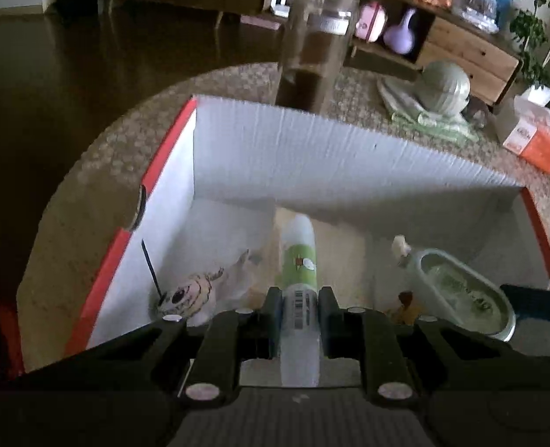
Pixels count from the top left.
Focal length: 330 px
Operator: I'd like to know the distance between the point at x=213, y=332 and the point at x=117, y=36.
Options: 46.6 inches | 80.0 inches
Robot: 80.0 inches
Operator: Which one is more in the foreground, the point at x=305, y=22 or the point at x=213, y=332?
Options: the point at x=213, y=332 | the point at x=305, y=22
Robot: the point at x=213, y=332
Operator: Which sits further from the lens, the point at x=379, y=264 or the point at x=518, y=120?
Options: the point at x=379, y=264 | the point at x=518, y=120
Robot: the point at x=518, y=120
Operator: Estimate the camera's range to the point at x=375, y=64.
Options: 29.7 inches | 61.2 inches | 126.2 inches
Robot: 61.2 inches
